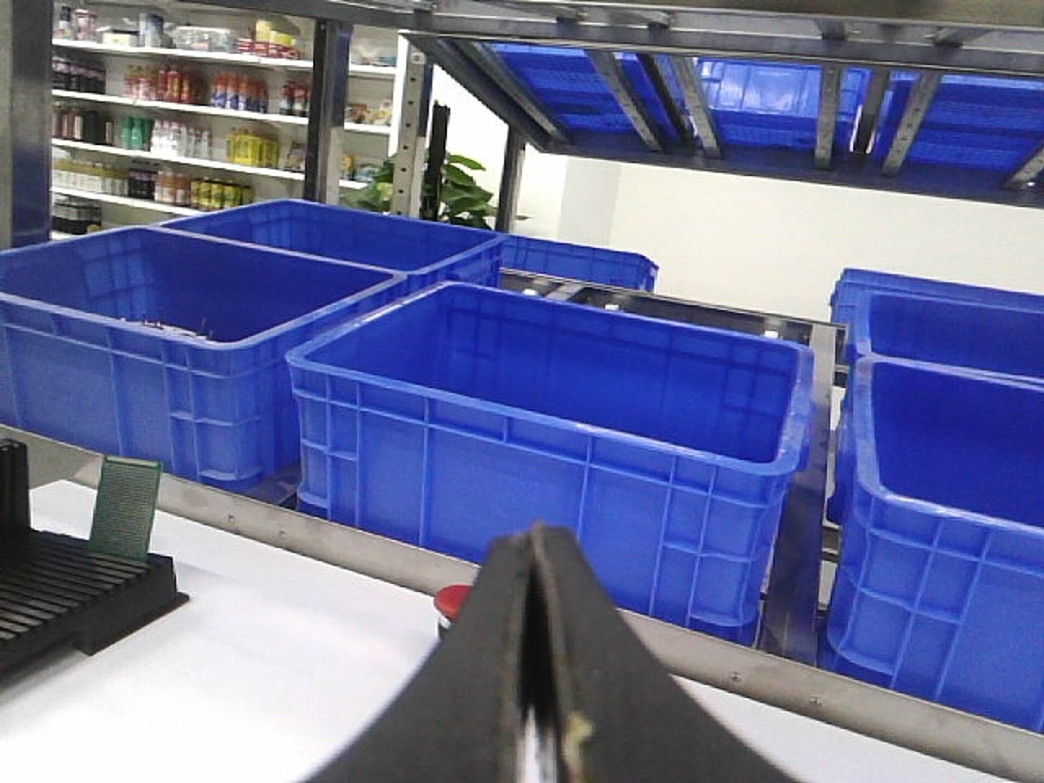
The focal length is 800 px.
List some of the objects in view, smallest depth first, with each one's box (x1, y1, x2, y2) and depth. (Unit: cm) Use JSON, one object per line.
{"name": "blue plastic crate", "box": [824, 357, 1044, 731], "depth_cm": 54.4}
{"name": "blue plastic crate", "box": [287, 284, 812, 643], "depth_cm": 64.1}
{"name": "blue plastic crate", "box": [0, 228, 403, 491], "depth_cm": 72.4}
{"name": "blue plastic crate", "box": [848, 294, 1044, 382], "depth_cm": 103.2}
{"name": "blue plastic crate", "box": [163, 199, 504, 292], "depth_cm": 129.8}
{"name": "blue plastic crate", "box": [873, 72, 1044, 173], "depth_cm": 173.7}
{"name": "blue plastic crate", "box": [830, 268, 1044, 325], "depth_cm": 173.8}
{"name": "blue plastic crate", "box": [489, 42, 677, 142], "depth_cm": 197.8}
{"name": "blue plastic crate", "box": [502, 235, 659, 292], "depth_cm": 220.0}

